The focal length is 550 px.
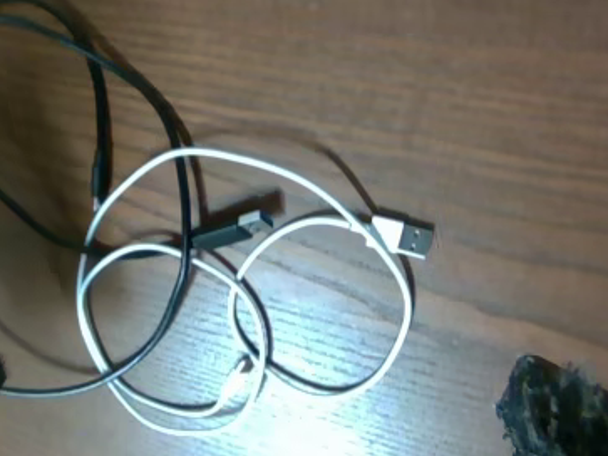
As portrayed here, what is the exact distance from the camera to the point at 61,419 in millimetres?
321

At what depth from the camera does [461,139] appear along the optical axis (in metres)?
0.236

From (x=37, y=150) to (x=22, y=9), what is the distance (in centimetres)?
7.5

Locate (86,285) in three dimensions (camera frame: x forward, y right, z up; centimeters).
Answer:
(29.1, -12.2, -3.3)

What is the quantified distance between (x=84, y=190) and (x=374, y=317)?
165mm

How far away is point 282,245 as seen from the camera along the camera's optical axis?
0.264 meters

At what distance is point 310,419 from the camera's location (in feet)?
0.917

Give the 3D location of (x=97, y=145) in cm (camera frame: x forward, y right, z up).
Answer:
(27.2, -10.8, 4.4)

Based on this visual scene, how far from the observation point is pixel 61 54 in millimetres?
269

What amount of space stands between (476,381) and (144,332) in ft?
0.550

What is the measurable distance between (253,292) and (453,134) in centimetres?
11.7

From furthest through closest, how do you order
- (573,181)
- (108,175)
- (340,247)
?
(108,175) > (340,247) > (573,181)

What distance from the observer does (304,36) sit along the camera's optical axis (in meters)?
0.241

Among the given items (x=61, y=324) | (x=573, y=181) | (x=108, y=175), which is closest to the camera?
(x=573, y=181)

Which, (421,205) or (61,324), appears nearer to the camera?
(421,205)

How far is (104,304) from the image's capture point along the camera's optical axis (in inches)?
11.63

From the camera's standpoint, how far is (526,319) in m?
0.245

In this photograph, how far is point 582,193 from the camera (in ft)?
0.757

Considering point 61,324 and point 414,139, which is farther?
point 61,324

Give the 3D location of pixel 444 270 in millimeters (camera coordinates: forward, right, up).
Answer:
(249, 60, -19)

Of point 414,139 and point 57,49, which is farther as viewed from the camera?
point 57,49

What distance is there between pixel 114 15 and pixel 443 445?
10.22 inches

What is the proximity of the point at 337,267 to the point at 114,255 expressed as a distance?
0.117 m
